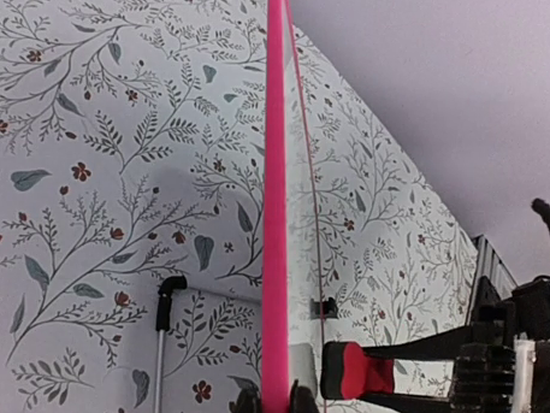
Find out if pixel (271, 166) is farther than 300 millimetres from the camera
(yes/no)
No.

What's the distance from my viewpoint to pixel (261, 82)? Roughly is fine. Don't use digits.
Five hundred twenty-one millimetres.

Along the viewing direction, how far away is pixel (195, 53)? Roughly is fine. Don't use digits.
Four hundred sixty-eight millimetres.

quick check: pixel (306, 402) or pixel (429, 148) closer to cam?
Pixel (306, 402).

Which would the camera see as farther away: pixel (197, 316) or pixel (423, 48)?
Pixel (423, 48).

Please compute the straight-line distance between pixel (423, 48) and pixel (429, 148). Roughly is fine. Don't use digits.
One hundred eighty-six millimetres.

